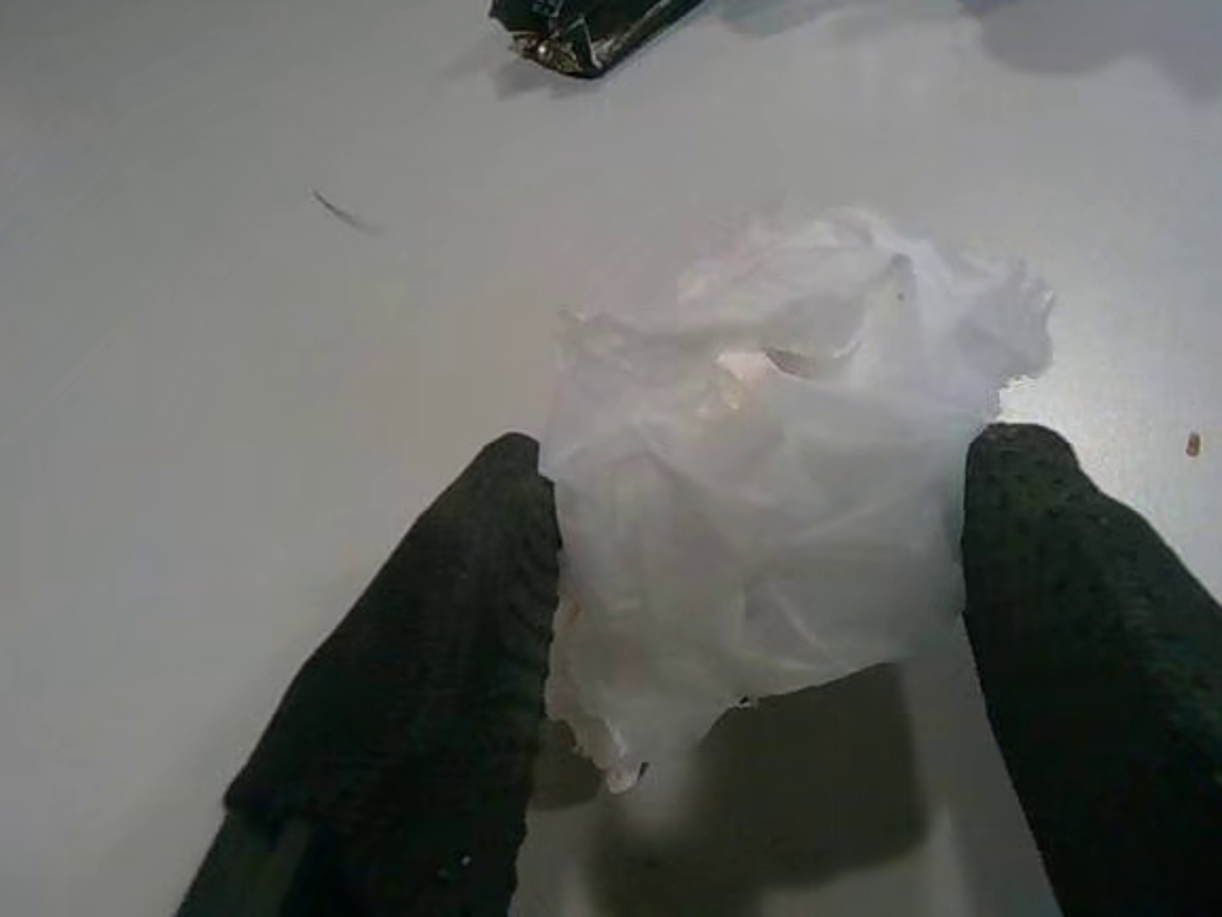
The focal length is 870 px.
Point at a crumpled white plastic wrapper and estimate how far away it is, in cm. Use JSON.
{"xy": [795, 452], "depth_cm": 8.4}
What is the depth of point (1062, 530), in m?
0.072
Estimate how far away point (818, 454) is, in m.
0.084
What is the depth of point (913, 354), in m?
0.090
